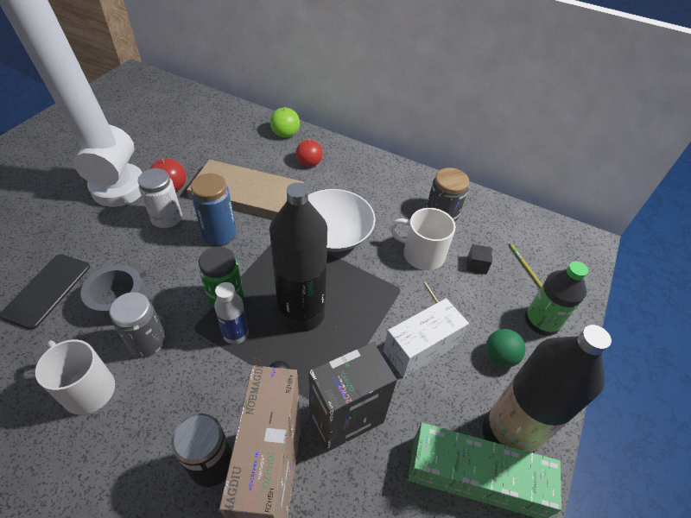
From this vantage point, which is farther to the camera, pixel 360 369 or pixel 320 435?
pixel 320 435

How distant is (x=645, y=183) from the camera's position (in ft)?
3.31

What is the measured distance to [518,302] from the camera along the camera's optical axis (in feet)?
3.09

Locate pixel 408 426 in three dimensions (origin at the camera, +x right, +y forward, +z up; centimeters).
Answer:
(10.3, 77.4, -27.3)

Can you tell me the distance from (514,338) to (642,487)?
99.6 cm

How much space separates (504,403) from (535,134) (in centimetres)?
63.6

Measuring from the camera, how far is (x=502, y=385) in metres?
0.83

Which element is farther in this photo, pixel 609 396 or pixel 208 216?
pixel 609 396

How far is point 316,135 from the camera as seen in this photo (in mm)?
1250

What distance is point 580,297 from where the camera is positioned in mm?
810

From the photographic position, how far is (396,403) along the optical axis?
2.618 feet

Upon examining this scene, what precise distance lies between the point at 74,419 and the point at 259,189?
0.57 m

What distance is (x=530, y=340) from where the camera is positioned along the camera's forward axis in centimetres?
88.9

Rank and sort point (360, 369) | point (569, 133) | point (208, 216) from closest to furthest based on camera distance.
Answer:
point (360, 369), point (208, 216), point (569, 133)

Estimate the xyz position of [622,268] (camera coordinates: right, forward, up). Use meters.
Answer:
(1.131, 1.944, -0.041)

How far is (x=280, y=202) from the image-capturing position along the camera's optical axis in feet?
3.44

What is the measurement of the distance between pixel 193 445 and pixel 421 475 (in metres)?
0.32

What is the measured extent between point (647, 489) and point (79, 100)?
177.1 cm

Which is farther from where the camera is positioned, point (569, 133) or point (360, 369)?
point (569, 133)

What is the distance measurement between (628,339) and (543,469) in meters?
1.29

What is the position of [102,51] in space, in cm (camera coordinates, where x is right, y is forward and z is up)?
(-106.8, 209.2, 91.3)

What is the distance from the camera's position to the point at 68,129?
3.986 feet

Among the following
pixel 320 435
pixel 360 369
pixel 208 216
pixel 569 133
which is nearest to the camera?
pixel 360 369
